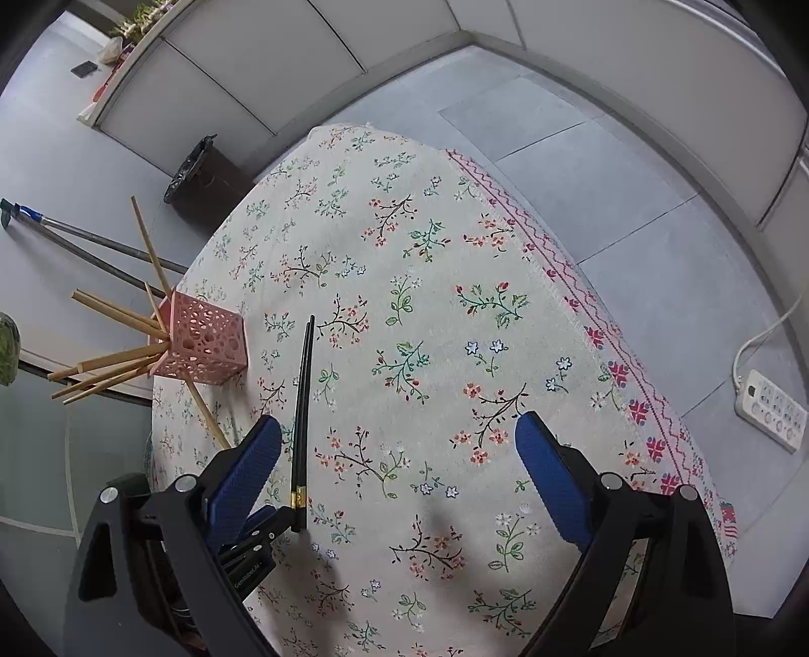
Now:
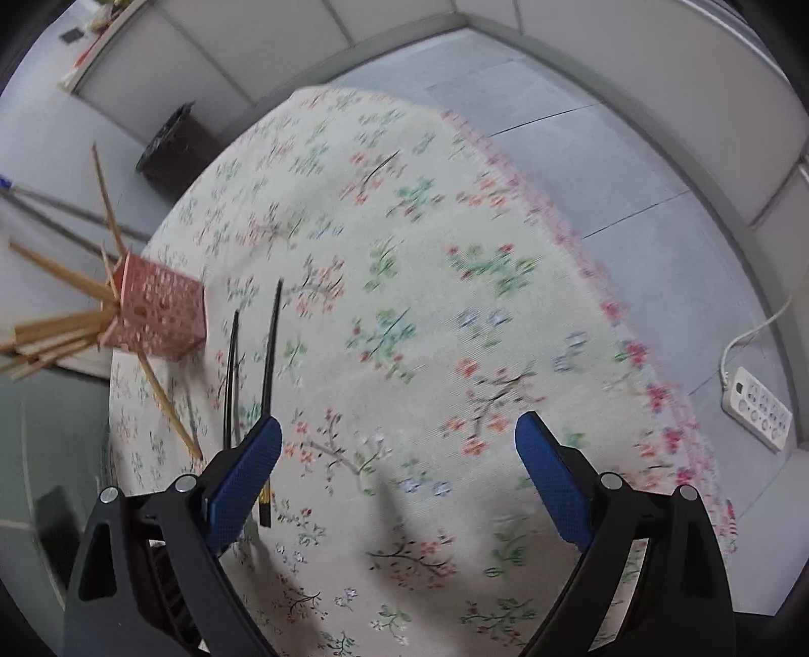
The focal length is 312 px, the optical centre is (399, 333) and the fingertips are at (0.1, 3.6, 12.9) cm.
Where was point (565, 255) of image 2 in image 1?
[555, 289]
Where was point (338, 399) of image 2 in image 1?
[366, 418]
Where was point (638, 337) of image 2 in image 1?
[621, 358]
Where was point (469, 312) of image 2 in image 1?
[473, 342]
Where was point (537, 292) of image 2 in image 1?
[531, 323]
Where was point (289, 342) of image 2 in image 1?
[323, 370]
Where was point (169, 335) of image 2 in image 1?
[214, 364]
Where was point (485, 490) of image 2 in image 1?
[488, 493]
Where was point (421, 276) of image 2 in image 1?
[434, 312]
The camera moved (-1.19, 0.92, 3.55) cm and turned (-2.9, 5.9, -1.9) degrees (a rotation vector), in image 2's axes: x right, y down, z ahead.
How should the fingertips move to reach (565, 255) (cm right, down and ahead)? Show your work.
Match in image 1: (555, 289)
Lens distortion: too large to triangulate
Depth ~ 16.2 cm
Right of the camera ~ 9.9 cm
Down from the camera ~ -4.6 cm
From the fingertips = (right, down, depth) - fingertips = (9.9, -4.6, 16.2) - (0.1, 3.6, 12.9) = (9.8, -8.2, 3.3) cm
Between the fingers? no
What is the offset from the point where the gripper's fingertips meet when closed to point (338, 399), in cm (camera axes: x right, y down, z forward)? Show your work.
Match in image 1: (366, 418)
Lens distortion: small
With the camera's turn undone = (366, 418) rotated by (2.9, -5.9, 1.9) degrees = (331, 401)
Parallax in x = 331 - 338 = -7 px, too small to triangulate
Depth ~ 19.7 cm
Right of the camera = (x - centre x) * depth / focal length = (338 - 399) * 19.7 / 312 = -3.9 cm
Down from the camera = (y - centre y) * depth / focal length = (399 - 333) * 19.7 / 312 = 4.2 cm
From the fingertips = (right, down, depth) - fingertips = (-3.9, 4.2, 19.7) - (0.1, 3.6, 12.9) = (-4.0, 0.6, 6.8) cm
Between the fingers? no
